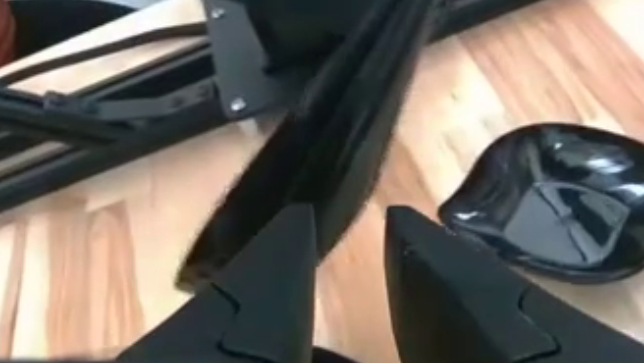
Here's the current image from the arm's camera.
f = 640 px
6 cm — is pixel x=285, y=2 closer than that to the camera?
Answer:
no
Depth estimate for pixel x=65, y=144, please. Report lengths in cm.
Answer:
42.4 cm
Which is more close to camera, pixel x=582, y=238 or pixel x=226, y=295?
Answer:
pixel x=226, y=295
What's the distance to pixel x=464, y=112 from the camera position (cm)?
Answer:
37.2 cm
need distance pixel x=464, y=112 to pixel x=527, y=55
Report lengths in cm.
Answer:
5.6 cm
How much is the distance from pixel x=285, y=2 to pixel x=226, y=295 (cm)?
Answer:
8.8 cm
